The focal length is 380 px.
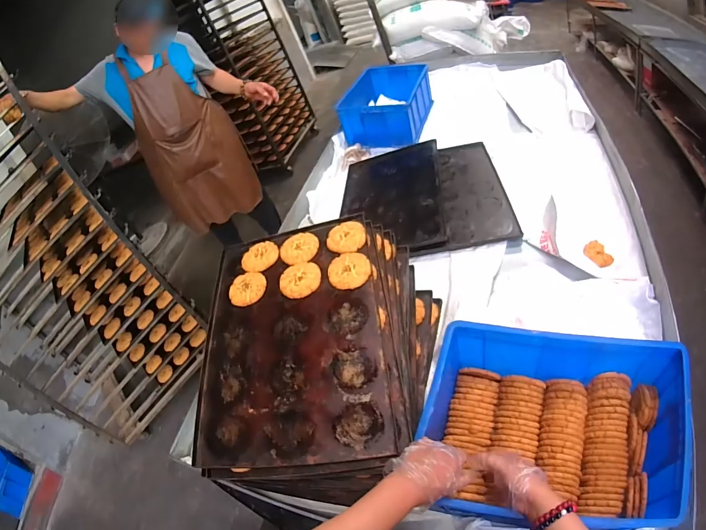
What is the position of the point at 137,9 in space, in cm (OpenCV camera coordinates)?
(-89.0, -108.6, 113.9)

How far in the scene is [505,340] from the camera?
0.707 m

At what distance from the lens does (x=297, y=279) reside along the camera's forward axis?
2.895 feet

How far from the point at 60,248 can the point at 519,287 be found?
163.6cm

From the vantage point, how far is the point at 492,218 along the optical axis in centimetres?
118.9

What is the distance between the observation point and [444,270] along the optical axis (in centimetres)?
109.4

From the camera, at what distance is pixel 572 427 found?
623mm

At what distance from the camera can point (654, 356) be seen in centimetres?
57.4

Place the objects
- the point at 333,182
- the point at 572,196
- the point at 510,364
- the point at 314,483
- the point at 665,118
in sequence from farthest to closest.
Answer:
the point at 665,118, the point at 333,182, the point at 572,196, the point at 510,364, the point at 314,483

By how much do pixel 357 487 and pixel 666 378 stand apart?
67.1 cm

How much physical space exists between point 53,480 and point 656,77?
15.579ft

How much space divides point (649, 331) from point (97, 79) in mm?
2130

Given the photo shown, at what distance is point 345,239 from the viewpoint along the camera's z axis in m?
0.926

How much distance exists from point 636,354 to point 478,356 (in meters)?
0.354

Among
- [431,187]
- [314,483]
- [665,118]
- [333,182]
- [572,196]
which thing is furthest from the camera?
[665,118]

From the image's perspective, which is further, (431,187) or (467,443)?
(431,187)

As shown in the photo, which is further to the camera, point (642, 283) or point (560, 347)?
point (642, 283)

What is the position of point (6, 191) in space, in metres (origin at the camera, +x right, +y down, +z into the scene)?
(-1.524, -0.343, 1.135)

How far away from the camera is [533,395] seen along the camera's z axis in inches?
27.67

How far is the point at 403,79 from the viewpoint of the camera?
182.3cm

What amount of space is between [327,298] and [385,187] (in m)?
0.732

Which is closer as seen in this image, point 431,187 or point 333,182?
point 431,187

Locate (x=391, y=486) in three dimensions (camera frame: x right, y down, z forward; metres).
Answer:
(0.053, 0.290, 0.440)
